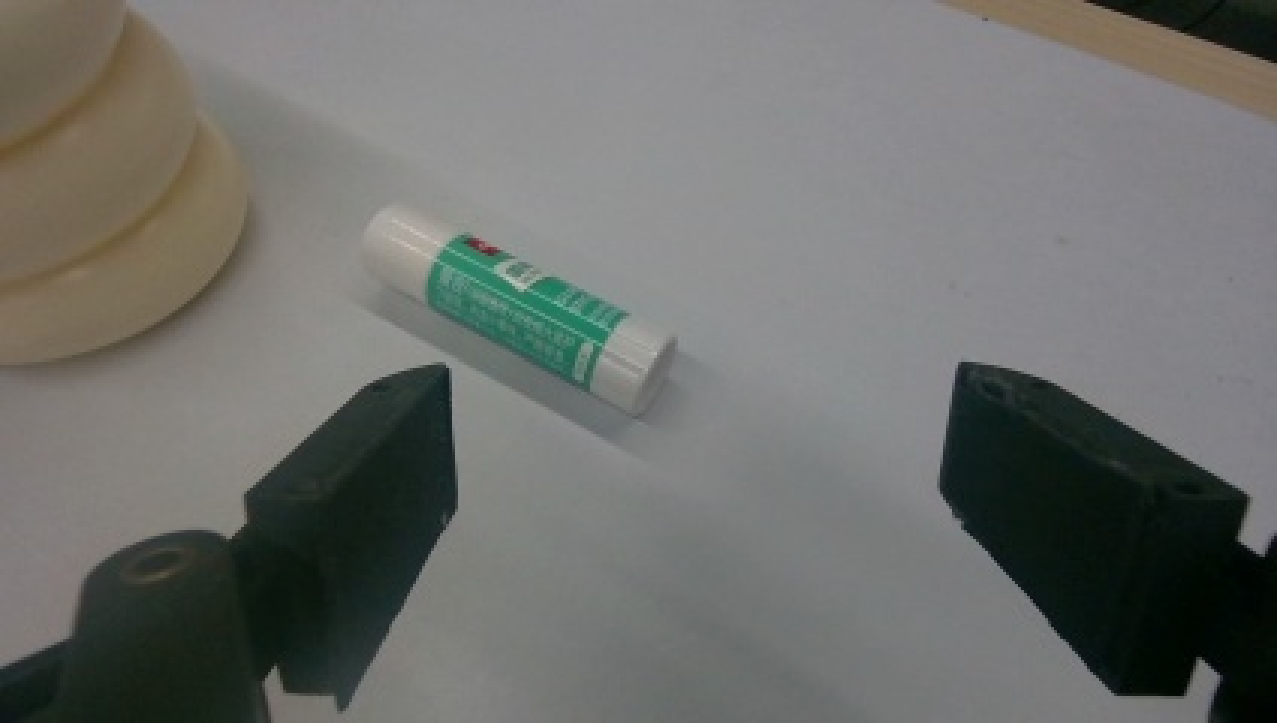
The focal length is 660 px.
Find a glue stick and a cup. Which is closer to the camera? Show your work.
Glue stick: at (519, 311), depth ~ 18.1 cm
Cup: at (94, 167), depth ~ 15.6 cm
Depths: 15.6 < 18.1
Closer to the camera: cup
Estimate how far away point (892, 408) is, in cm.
19.7
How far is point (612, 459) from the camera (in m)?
0.184
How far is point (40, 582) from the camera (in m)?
0.160
